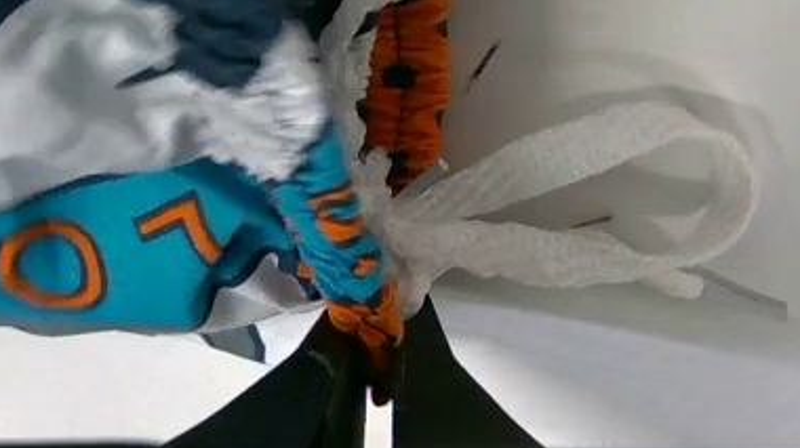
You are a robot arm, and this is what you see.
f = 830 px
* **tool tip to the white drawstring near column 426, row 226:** 2.5 cm
